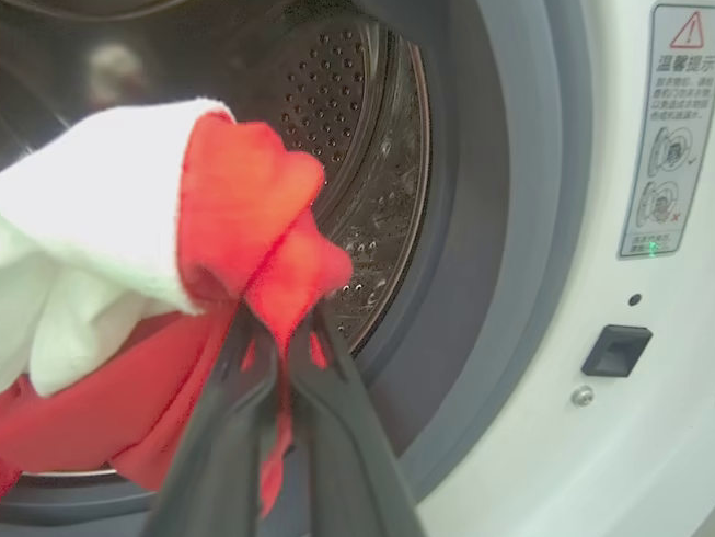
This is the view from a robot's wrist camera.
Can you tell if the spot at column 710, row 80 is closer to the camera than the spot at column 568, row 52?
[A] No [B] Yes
[A]
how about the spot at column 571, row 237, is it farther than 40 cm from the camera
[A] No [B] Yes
[A]
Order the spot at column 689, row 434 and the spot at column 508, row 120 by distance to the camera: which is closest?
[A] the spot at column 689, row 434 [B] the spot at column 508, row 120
[B]
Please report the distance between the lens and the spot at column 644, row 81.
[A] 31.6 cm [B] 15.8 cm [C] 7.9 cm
[B]
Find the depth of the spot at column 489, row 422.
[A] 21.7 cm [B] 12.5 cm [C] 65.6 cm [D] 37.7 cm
[A]
